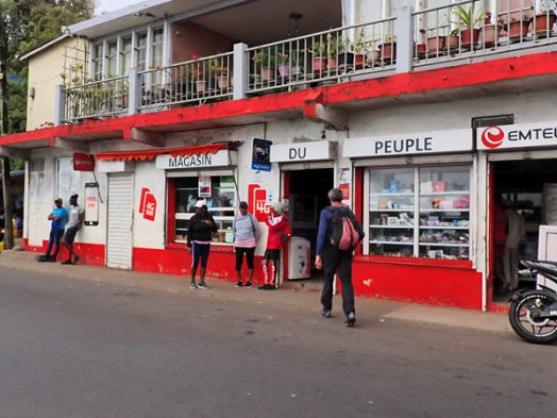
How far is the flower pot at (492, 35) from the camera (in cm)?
823.4
